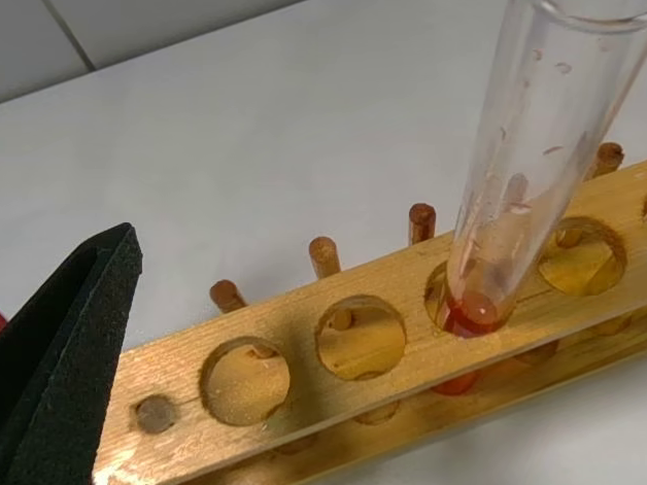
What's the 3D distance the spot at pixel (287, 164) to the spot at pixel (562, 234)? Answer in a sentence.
The 3D distance between the spot at pixel (287, 164) and the spot at pixel (562, 234) comes to 14.9 centimetres.
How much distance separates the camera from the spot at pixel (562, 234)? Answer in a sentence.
The estimated depth of the spot at pixel (562, 234) from the camera is 17.7 centimetres.
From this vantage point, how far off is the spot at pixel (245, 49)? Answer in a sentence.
From the viewpoint of this photo, the spot at pixel (245, 49) is 33.1 centimetres away.
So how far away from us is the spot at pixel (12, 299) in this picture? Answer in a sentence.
In this image, the depth of the spot at pixel (12, 299) is roughly 28.6 centimetres.
